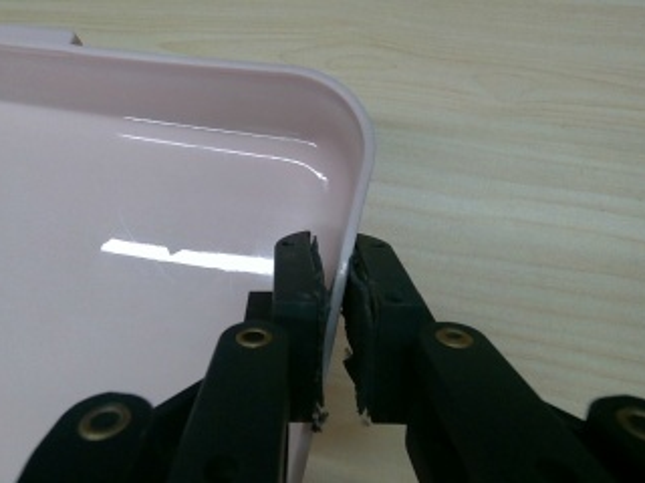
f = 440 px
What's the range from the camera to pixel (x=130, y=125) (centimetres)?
roughly 17.9 cm
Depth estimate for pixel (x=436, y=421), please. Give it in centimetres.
roughly 6.1 cm
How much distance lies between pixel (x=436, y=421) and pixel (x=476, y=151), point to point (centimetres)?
roughly 17.7 cm
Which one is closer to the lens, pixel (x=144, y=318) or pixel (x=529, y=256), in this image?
pixel (x=144, y=318)
